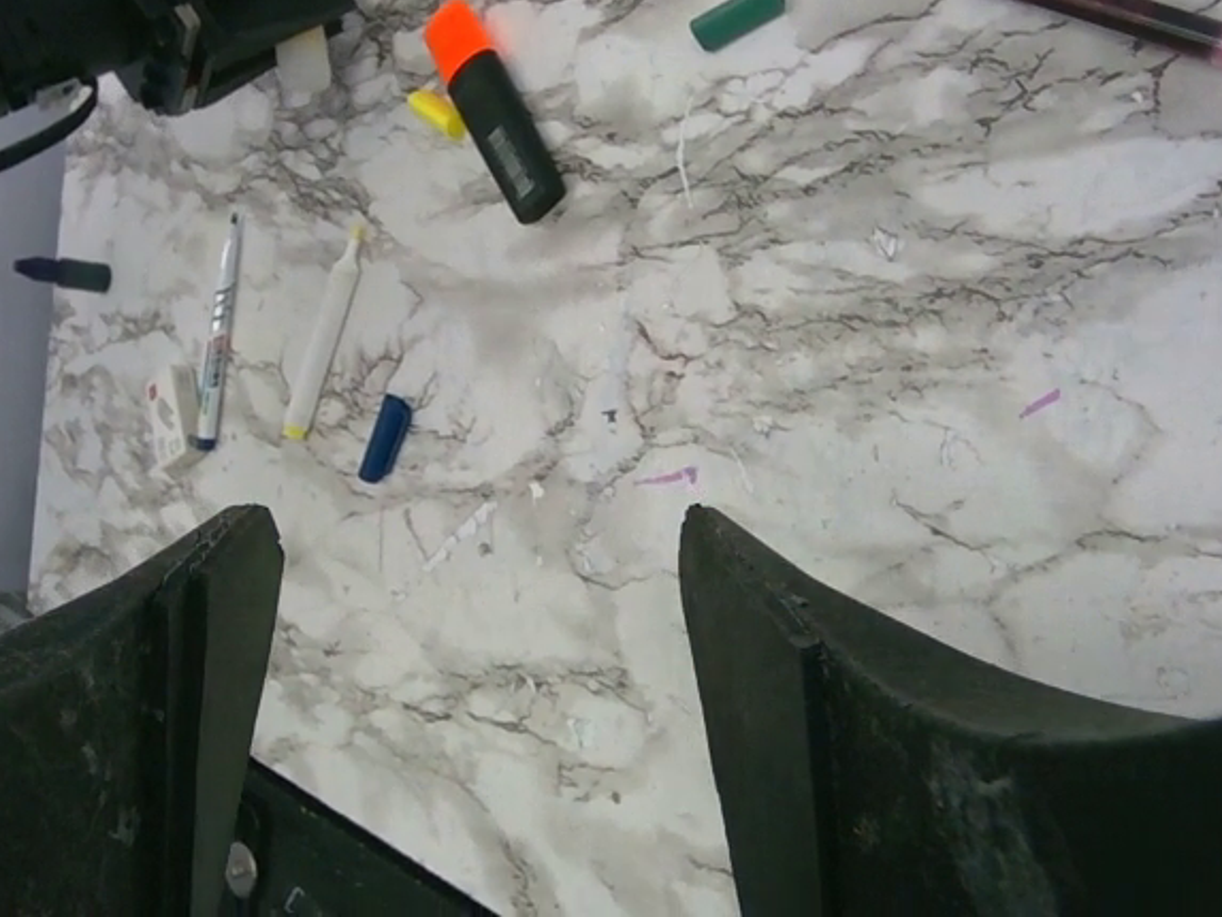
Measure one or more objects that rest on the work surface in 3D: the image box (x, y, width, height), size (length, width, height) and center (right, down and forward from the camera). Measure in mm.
orange highlighter: [424, 0, 141, 224]; [106, 26, 17]; [-46, -144, 372] mm

